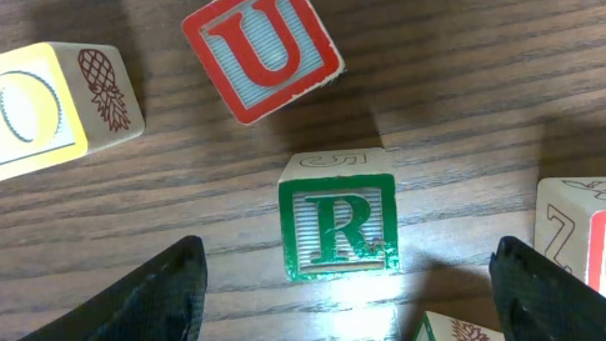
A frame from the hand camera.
**Question:** Does the yellow-faced block appear on the left or right relative to the tool tip?
[A] right
[B] left
**Answer:** B

**Question:** By how much should the gripper move forward to bring its tips level with the yellow-faced block? Roughly is fine.
**Answer:** 19 mm

**Question:** need the TCP aimed at the yellow-faced block, camera frame up or down?
[A] down
[B] up
**Answer:** B

